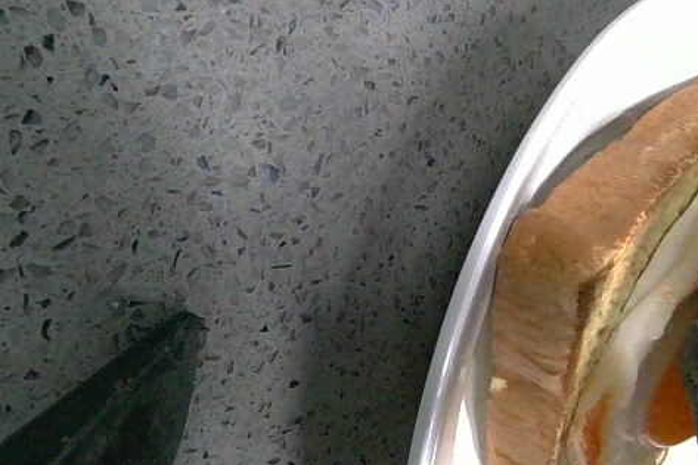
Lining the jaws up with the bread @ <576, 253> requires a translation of 0.027 metres right and 0.013 metres up.
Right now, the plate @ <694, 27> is 0.109 metres from the gripper tips.
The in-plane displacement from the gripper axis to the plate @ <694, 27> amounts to 0.070 metres right and 0.041 metres up.
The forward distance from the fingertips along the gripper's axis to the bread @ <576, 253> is 0.012 metres.
